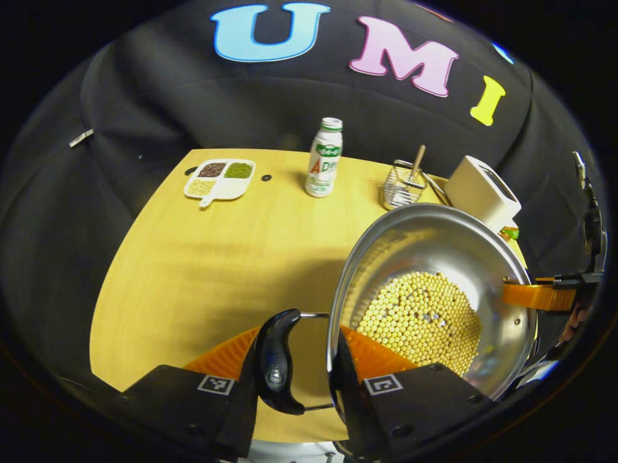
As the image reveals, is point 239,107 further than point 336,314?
Yes

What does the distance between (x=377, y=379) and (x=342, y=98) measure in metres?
0.693

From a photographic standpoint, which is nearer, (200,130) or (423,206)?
(423,206)

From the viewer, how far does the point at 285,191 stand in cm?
47.4

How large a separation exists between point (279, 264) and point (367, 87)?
0.629 meters

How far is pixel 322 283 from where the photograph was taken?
330 mm

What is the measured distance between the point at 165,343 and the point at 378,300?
31.8 cm

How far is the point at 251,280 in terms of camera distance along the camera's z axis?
1.048 ft

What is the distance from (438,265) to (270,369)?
0.771ft

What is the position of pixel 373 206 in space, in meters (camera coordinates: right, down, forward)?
(0.153, -0.069, 0.470)

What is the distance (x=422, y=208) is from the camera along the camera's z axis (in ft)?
0.616

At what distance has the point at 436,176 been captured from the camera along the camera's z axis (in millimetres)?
683

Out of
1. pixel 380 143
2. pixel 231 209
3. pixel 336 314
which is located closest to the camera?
pixel 336 314

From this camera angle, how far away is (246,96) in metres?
0.459

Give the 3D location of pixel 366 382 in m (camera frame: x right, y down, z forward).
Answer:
(0.025, 0.070, 0.060)

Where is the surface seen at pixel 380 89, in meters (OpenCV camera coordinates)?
(0.231, -0.505, 0.468)

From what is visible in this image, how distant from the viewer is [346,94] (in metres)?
0.490

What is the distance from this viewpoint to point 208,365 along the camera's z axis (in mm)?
71

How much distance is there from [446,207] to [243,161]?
49.1 cm

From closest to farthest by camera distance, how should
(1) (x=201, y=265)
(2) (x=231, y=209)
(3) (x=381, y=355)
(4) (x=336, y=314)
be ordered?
(3) (x=381, y=355) → (4) (x=336, y=314) → (1) (x=201, y=265) → (2) (x=231, y=209)

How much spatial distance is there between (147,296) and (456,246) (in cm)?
48.2

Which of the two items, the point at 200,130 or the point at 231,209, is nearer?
the point at 231,209

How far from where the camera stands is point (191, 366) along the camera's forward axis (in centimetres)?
6.6
